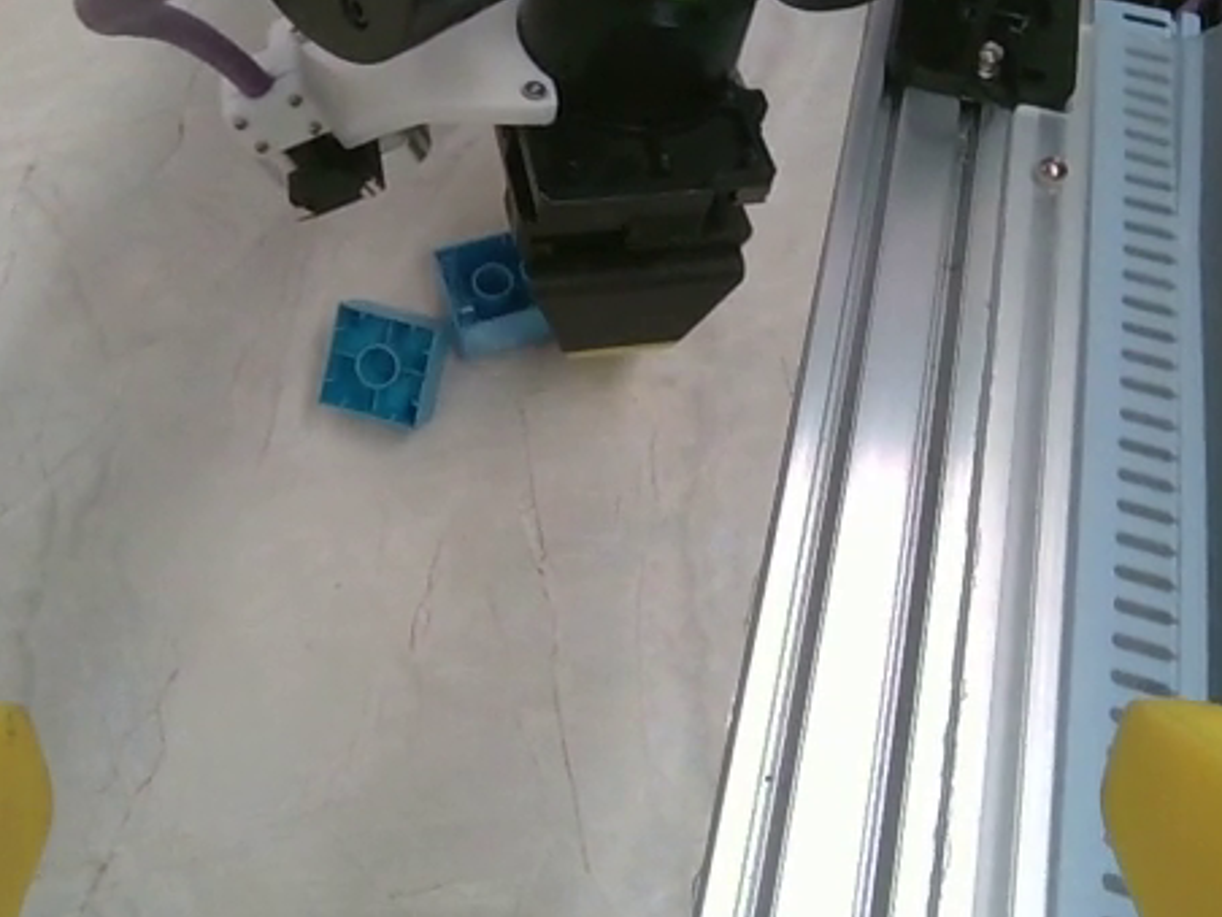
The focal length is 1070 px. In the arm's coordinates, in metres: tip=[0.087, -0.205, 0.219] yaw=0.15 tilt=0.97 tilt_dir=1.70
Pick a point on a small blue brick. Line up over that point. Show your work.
Small blue brick: at (487, 293)
Where the gripper would land: (548, 891)
Gap right in the picture ≈ -0.020 m
Gap up in the picture ≈ 0.168 m
Picture right, in the arm's axes = (cos(yaw), sin(yaw)) = (cos(0.15), sin(0.15)) = (0.989, 0.149)
Picture up, in the arm's axes = (-sin(yaw), cos(yaw)) = (-0.149, 0.989)
Move = gap right · picture right + gap up · picture up = -0.020 · (0.989, 0.149) + 0.168 · (-0.149, 0.989) = (-0.045, 0.163) m
Goal = tip + move = (0.087, -0.205) + (-0.045, 0.163) = (0.042, -0.042) m
Length of the move = √((-0.045)² + 0.163²) = 0.169 m
Lined up already (within 0.02 m)? 0.169 ≥ 0.02, so no
